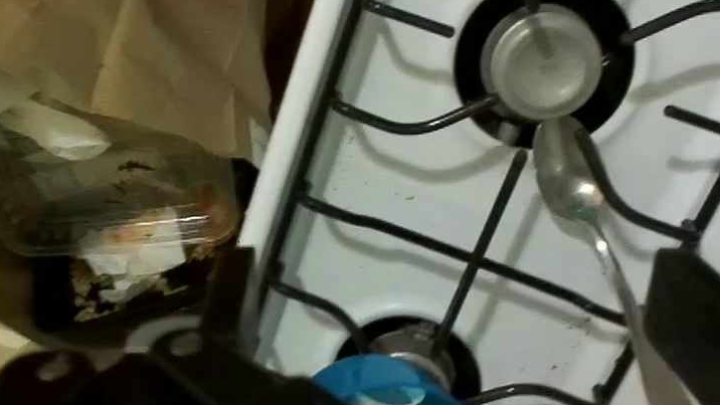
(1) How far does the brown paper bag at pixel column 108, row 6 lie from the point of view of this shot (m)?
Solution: The brown paper bag at pixel column 108, row 6 sits about 0.567 m away.
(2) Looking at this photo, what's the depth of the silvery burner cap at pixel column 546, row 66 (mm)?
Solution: Looks like 419 mm.
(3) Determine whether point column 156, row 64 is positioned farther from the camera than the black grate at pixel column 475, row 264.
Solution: Yes.
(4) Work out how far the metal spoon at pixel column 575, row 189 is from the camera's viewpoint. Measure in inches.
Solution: 16.4 in, roughly.
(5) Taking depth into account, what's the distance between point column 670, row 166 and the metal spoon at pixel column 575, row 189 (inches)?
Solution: Straight line: 2.6 in.
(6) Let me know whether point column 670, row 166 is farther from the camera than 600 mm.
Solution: No.
